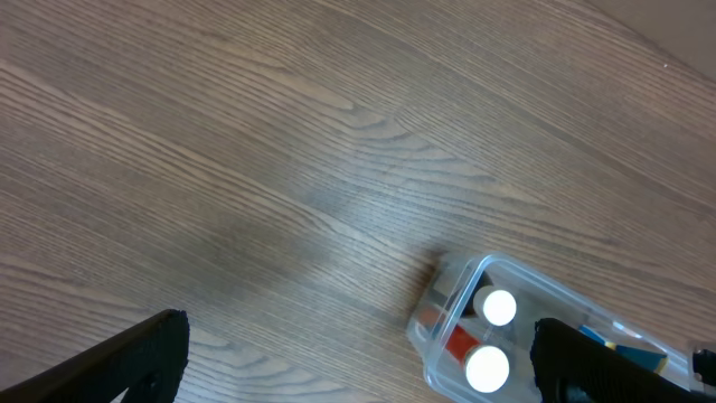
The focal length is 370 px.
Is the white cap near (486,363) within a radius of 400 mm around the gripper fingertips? yep
